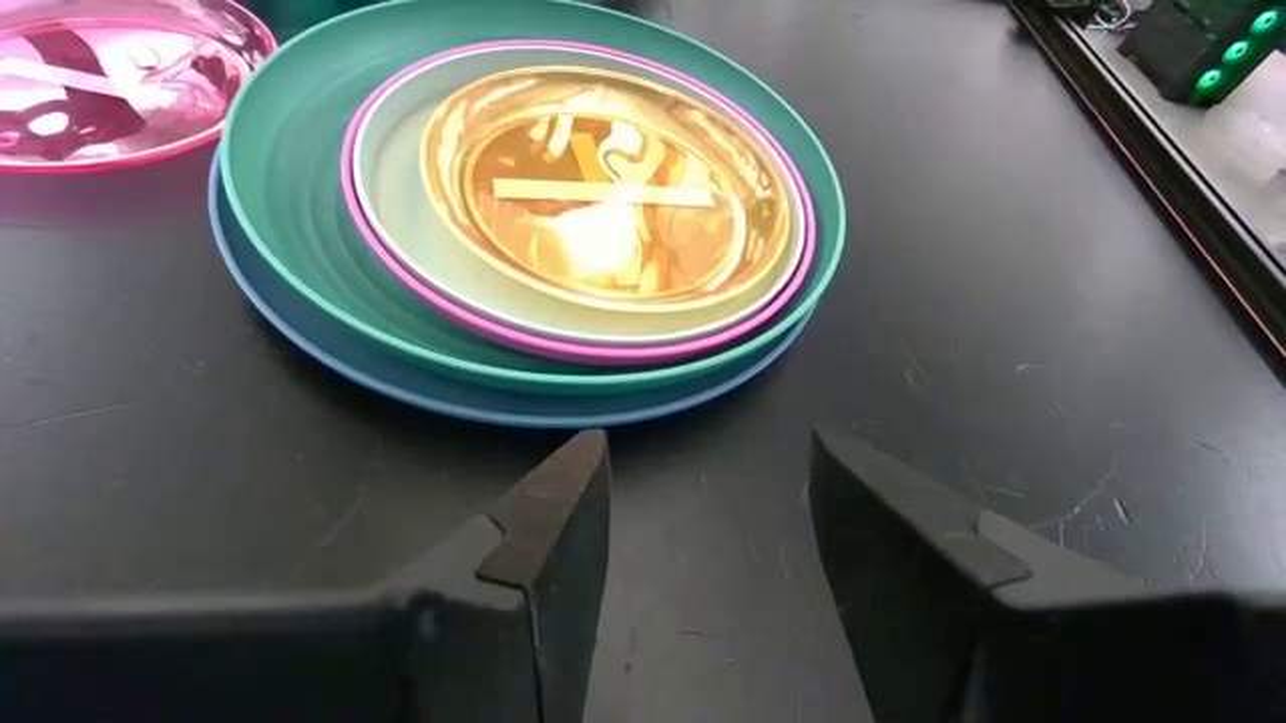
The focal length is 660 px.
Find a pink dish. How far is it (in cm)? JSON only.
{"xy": [565, 350], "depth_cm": 20.8}
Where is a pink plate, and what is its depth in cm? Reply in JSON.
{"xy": [123, 69], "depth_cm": 29.9}
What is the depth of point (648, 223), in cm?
26.6
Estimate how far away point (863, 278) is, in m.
0.31
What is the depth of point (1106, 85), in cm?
48.7
